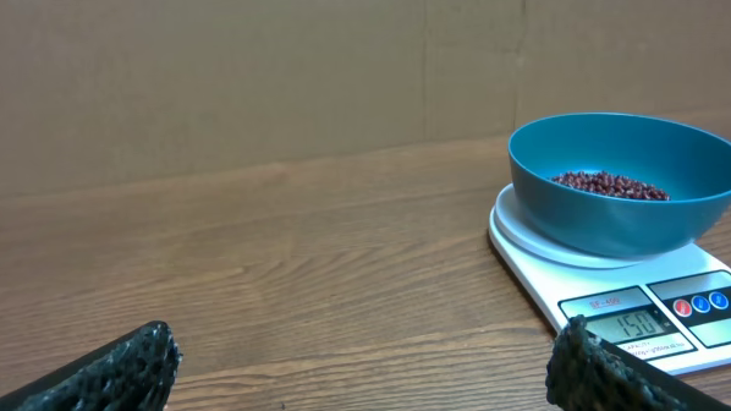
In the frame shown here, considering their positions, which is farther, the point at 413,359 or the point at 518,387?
the point at 413,359

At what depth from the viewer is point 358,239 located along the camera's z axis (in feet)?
1.361

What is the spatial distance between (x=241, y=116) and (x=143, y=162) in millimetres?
163

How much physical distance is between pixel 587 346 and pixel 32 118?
2.289 ft

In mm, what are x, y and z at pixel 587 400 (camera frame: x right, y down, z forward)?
(47, 42, 83)

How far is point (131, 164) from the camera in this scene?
0.590 meters

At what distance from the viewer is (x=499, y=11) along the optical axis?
54.8cm

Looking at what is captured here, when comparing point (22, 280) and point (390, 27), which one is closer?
point (22, 280)

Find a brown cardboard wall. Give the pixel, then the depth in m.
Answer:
[345, 67], 0.561 m

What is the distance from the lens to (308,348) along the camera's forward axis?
0.301m

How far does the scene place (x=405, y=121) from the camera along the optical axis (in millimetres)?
609

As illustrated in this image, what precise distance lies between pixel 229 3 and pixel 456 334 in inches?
18.78

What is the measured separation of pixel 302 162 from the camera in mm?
599

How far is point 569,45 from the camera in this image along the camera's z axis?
1.912 feet

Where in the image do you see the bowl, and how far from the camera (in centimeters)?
[630, 182], 35.8 centimeters

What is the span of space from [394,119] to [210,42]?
27.4 centimetres

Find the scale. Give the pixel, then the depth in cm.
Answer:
(663, 319), 26.8 cm

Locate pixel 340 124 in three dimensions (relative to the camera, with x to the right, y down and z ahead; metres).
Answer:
(-0.038, -0.122, 0.599)

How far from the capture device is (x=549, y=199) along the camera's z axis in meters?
0.288
